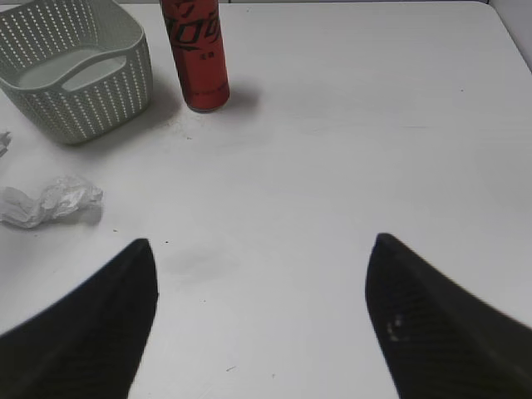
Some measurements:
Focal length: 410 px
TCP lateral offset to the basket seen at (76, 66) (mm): left: 166
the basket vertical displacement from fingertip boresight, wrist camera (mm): up: 15
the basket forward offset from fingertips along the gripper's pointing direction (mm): 294
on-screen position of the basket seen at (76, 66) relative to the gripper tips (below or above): above
